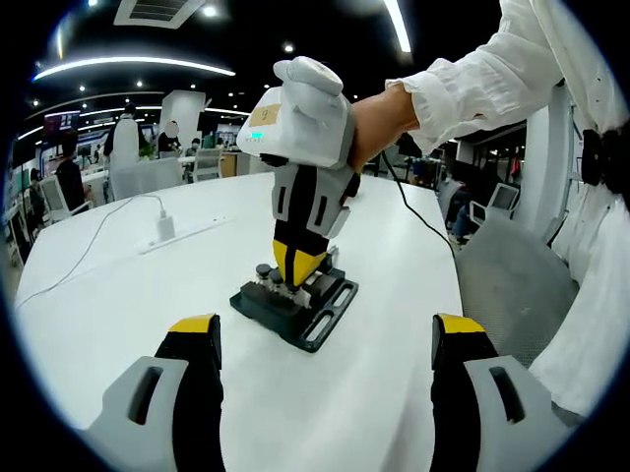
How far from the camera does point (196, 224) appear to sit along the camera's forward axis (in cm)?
47.9

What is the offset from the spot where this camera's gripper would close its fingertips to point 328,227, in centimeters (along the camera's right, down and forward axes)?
(0.1, -6.0, 6.2)

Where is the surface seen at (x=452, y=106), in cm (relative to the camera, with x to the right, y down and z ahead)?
(12.6, -11.9, 14.7)

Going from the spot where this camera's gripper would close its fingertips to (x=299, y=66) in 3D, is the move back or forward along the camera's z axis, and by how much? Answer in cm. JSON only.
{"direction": "back", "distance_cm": 2.2}

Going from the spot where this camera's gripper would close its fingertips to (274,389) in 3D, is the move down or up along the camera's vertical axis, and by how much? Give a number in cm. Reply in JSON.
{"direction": "down", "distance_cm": 9.6}

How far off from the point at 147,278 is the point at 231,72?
532.4cm

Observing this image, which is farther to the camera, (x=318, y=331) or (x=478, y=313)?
(x=478, y=313)

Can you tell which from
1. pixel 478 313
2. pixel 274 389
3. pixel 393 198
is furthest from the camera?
pixel 393 198

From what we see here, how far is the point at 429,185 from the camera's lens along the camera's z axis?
4404 millimetres

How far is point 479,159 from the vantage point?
4321 mm

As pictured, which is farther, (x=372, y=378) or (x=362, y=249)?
(x=362, y=249)

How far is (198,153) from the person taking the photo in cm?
272.5

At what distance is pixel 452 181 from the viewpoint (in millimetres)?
2667

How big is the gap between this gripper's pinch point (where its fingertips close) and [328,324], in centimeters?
14.0

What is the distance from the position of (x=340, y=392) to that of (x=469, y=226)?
291.7cm

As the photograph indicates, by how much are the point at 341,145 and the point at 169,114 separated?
6.597 metres

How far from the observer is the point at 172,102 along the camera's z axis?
3.911m

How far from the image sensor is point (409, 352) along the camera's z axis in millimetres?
205

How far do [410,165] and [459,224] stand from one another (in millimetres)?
2599

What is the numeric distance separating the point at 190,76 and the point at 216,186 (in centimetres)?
540.8

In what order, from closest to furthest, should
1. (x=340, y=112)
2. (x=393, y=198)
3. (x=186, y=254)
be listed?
(x=340, y=112) < (x=186, y=254) < (x=393, y=198)

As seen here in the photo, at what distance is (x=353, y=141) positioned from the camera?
16.3 cm

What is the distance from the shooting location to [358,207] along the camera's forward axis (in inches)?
31.46

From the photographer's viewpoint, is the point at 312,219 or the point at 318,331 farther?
the point at 318,331

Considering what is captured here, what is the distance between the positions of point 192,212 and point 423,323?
0.659 metres

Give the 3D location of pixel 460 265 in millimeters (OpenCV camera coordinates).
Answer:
(332, 90, 419)

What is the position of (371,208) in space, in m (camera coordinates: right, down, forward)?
(0.193, -0.080, 0.810)
